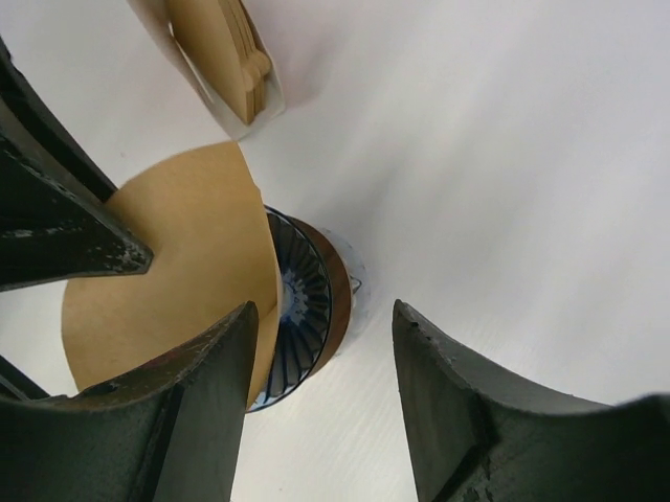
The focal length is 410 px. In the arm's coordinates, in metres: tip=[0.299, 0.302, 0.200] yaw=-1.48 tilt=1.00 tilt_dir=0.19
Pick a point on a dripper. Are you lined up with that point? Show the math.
Dripper: at (298, 307)
Going straight down, the gripper lands at: (362, 307)
Error right in the picture ≈ -0.019 m
Error up in the picture ≈ 0.000 m
Picture right, in the arm's axes = (cos(yaw), sin(yaw)) = (cos(-1.48), sin(-1.48)) = (0.091, -0.996)
Picture up, in the arm's axes = (-sin(yaw), cos(yaw)) = (0.996, 0.091)
Move = error right × picture right + error up × picture up = -0.019 × (0.091, -0.996) + 0.000 × (0.996, 0.091) = (-0.002, 0.019) m
New position = tip + move = (0.299, 0.302) + (-0.002, 0.019) = (0.297, 0.321) m
Length of the move = √((-0.002)² + 0.019²) = 0.019 m
Lined up (within 0.02 m)? 0.019 < 0.02, so yes
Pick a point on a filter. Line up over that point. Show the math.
Filter: at (178, 261)
Going straight down, the gripper lands at: (362, 307)
Error right in the picture ≈ -0.064 m
Error up in the picture ≈ 0.019 m
Picture right, in the arm's axes = (cos(yaw), sin(yaw)) = (cos(-1.48), sin(-1.48)) = (0.091, -0.996)
Picture up, in the arm's axes = (-sin(yaw), cos(yaw)) = (0.996, 0.091)
Move = error right × picture right + error up × picture up = -0.064 × (0.091, -0.996) + 0.019 × (0.996, 0.091) = (0.013, 0.065) m
New position = tip + move = (0.299, 0.302) + (0.013, 0.065) = (0.312, 0.367) m
Length of the move = √(0.013² + 0.065²) = 0.066 m
Lined up before the move (within 0.02 m)? 0.066 ≥ 0.02, so no
